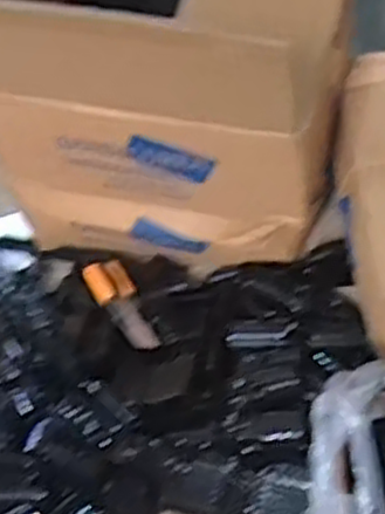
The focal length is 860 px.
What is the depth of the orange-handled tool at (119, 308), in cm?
85.3
